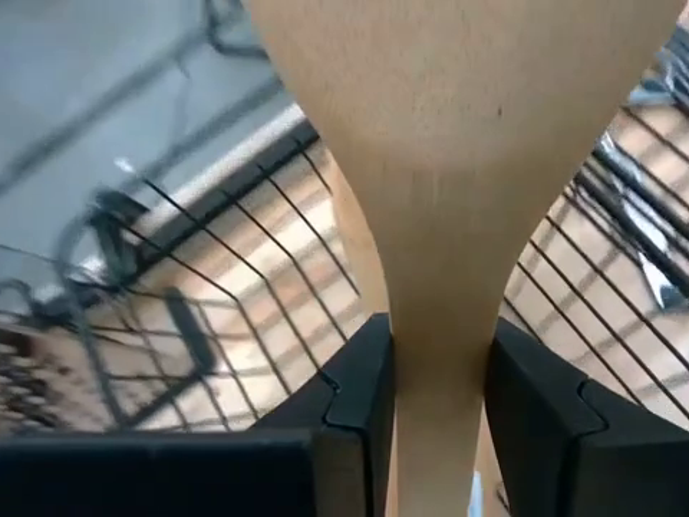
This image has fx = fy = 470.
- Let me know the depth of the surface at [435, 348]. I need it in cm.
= 9.1
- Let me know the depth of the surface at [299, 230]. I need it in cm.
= 36.1
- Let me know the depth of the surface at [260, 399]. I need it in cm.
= 32.8
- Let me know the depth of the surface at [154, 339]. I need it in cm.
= 36.4
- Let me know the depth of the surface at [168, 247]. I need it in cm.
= 37.7
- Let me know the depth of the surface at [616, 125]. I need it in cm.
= 31.4
